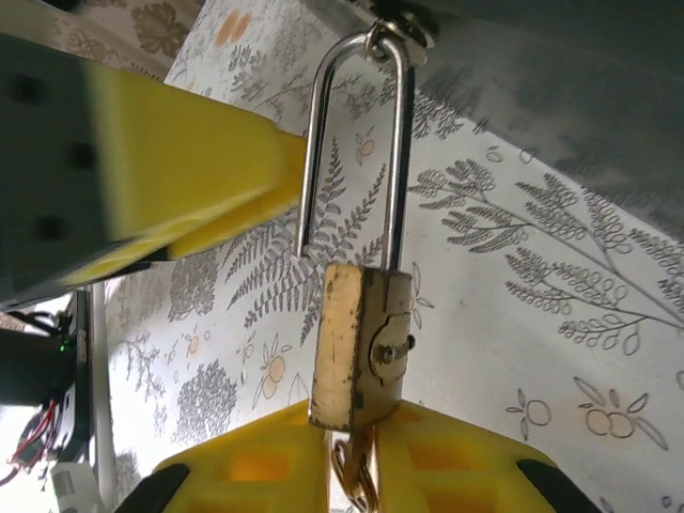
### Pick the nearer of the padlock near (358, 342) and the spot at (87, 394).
The padlock near (358, 342)

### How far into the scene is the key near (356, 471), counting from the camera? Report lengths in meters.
0.079m

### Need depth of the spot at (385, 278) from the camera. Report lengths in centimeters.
7.2cm

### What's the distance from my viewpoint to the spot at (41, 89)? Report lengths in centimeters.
8.1cm

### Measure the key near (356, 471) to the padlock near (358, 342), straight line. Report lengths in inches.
1.1in

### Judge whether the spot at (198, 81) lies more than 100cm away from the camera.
No

